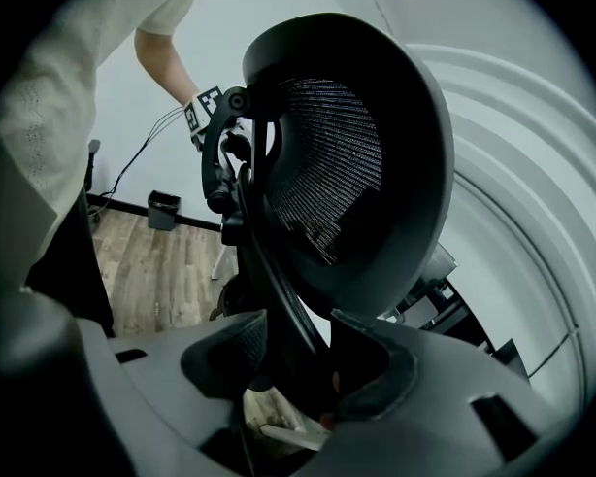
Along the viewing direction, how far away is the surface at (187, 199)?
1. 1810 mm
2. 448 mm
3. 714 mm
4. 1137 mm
4
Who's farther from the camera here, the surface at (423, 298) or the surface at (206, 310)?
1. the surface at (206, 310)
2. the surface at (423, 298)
1
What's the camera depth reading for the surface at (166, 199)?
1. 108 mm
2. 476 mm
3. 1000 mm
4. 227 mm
3
